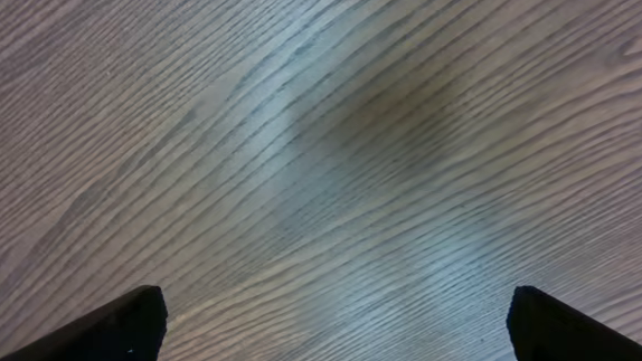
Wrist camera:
Seen from the camera, which is farther off, point x=607, y=282 or point x=112, y=314? point x=607, y=282
So how far is point x=112, y=314 from point x=629, y=227? Give it in millimeters. 309 mm
Need to know how much deeper point x=271, y=307 is than point x=260, y=146. Give it in millimeters. 40 mm
